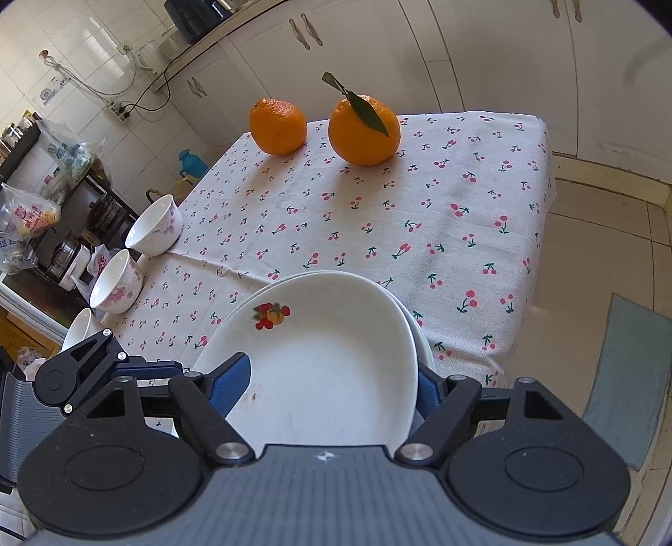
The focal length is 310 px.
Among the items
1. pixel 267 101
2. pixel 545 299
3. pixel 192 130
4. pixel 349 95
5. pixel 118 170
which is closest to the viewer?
pixel 349 95

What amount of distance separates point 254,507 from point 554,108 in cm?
104.1

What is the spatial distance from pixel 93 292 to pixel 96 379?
1.099 ft

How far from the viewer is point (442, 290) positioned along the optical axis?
21.9 centimetres

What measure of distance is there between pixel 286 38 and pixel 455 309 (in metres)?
1.17

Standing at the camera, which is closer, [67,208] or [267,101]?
[267,101]

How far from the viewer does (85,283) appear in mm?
1233

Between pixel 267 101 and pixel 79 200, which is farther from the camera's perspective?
pixel 79 200

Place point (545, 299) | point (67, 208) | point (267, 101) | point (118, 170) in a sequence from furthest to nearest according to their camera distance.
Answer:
point (118, 170)
point (67, 208)
point (545, 299)
point (267, 101)

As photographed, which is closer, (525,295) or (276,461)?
(276,461)

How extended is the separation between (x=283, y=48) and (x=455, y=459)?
4.275 feet

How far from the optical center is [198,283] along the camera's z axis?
367mm

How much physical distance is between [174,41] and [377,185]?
171.7 cm

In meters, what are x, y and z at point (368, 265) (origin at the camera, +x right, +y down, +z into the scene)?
(0.037, -0.019, 0.261)

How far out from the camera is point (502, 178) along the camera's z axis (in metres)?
0.24

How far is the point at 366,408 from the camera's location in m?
0.13

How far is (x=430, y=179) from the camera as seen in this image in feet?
0.93

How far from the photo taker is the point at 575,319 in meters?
0.59

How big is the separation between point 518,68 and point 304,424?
3.177ft

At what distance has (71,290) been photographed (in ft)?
3.88

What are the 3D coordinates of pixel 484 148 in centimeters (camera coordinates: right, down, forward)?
(16.6, -14.6, 27.4)

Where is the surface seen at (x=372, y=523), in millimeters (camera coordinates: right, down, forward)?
(7, 36, 38)

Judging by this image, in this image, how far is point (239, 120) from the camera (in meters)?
1.48
